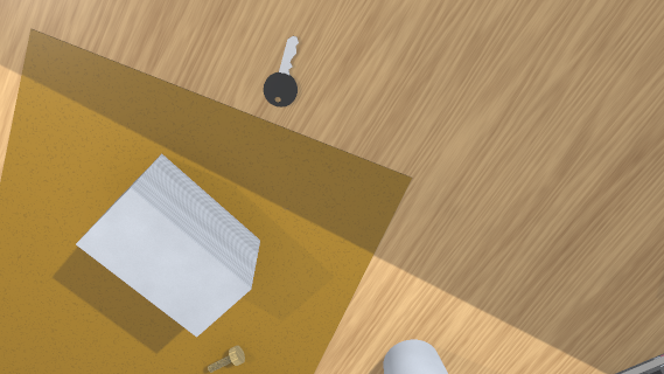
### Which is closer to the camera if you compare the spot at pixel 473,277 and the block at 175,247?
block at 175,247

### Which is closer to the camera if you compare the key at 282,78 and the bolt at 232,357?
key

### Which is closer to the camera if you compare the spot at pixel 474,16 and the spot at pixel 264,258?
spot at pixel 474,16

